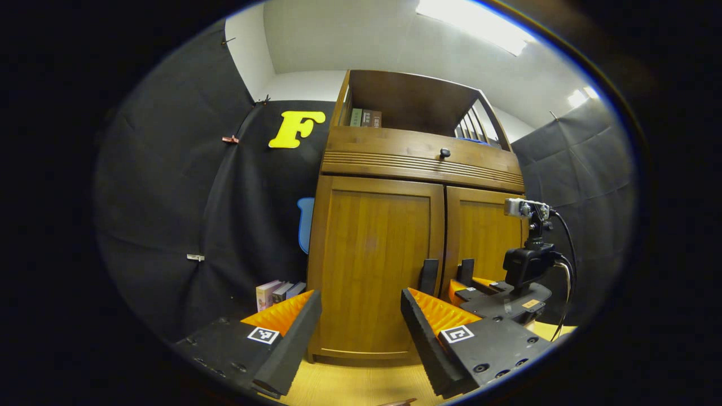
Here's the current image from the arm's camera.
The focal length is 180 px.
[INFO] the wooden shoe cabinet at column 388, row 265 camera range: 0.346m
[INFO] the round knob at column 445, row 152 camera range: 0.376m
[INFO] the spot at column 410, row 233 camera range: 0.360m
[INFO] the spot at column 369, row 107 camera range: 0.780m
